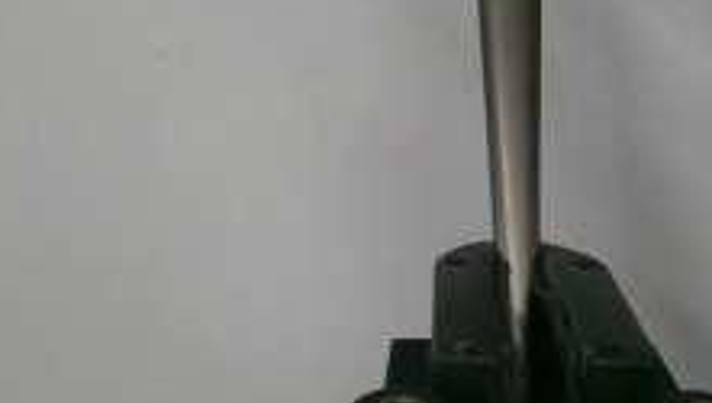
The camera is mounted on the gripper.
Question: Distance of the metal utensil at (507, 101) from camera < 5 inches?
(A) Yes (B) No
Answer: A

Question: Please tell me the depth of the spot at (14, 133) as seen from the camera.
(A) 16.0 inches (B) 7.5 inches
Answer: B

Question: Depth reading at the spot at (269, 114)?
(A) 13.1 inches (B) 25.0 inches (C) 6.9 inches
Answer: C

